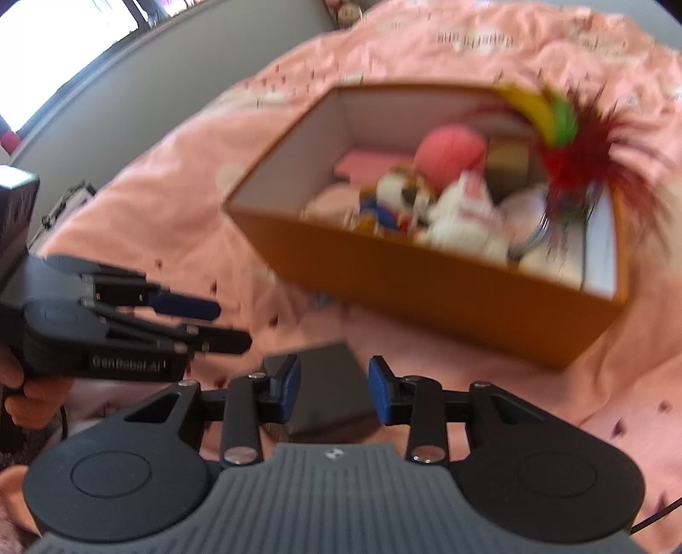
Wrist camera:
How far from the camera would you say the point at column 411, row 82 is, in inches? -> Approx. 11 inches.
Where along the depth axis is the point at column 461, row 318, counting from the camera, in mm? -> Approx. 212 millimeters.
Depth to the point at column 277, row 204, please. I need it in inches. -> Approx. 12 inches.
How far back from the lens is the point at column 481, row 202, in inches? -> Approx. 9 inches.
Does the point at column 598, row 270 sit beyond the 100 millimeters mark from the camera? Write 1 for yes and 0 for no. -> 1
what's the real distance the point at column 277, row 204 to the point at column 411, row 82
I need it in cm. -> Approx. 19 centimeters.
